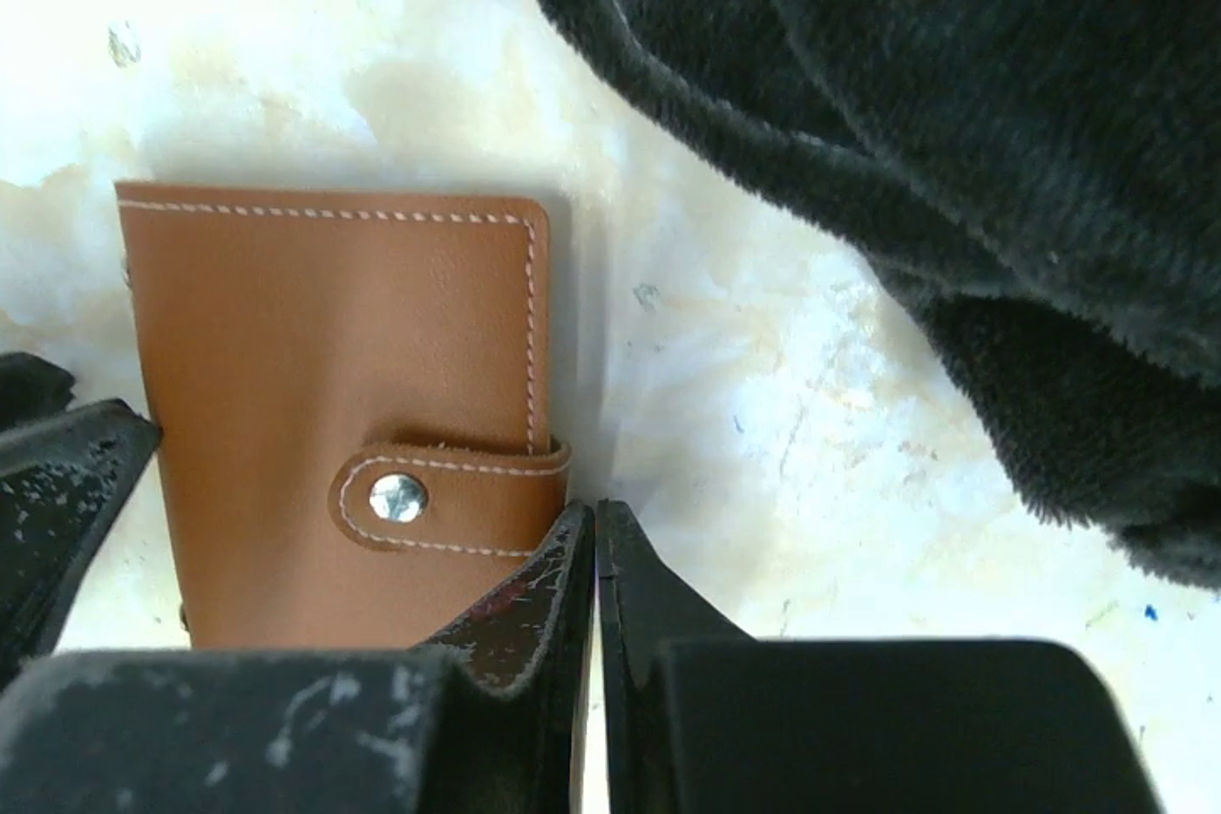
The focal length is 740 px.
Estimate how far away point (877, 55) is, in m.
0.07
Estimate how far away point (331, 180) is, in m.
0.14
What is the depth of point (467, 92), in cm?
12.8
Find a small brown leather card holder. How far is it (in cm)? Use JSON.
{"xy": [340, 309], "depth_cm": 12.8}
